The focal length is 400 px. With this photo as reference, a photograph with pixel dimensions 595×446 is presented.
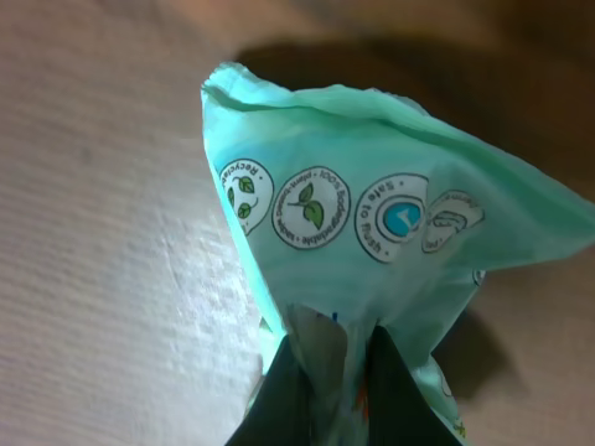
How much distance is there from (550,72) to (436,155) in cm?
3.5

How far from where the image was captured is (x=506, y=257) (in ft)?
0.32

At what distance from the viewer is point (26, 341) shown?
131 millimetres

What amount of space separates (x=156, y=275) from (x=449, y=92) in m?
0.09

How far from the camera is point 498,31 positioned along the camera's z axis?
88 mm

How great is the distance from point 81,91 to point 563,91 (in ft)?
0.39

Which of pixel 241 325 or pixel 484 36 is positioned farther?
pixel 241 325

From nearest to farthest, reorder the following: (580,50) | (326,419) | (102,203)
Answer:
(326,419) < (580,50) < (102,203)

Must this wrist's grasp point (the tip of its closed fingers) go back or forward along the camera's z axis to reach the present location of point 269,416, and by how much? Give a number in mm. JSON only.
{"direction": "back", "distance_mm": 37}

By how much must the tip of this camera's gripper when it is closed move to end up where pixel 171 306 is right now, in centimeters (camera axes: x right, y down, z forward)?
(-4.3, -1.0, 2.6)

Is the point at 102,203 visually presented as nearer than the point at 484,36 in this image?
No

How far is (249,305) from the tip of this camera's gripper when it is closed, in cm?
3.2

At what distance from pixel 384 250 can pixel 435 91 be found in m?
0.04

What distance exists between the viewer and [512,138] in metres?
0.10

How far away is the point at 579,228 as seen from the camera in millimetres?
94

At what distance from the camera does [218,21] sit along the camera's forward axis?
0.317 ft

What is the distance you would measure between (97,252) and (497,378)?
0.12 metres

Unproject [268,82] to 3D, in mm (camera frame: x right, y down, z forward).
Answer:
(-7, -33, 94)

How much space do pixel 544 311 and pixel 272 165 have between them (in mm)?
84

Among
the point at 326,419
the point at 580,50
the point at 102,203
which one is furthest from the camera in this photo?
the point at 102,203

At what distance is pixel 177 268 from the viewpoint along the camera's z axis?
117mm

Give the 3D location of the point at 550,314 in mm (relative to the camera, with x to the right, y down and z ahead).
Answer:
(70, 25, 106)

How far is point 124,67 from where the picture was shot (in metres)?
0.10

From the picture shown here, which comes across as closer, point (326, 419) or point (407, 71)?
point (326, 419)

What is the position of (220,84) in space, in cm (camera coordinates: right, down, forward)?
(-1.8, -3.3, 9.6)

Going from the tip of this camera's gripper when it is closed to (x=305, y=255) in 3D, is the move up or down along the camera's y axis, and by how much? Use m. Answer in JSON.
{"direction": "up", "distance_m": 0.028}

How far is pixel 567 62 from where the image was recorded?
8.8 cm
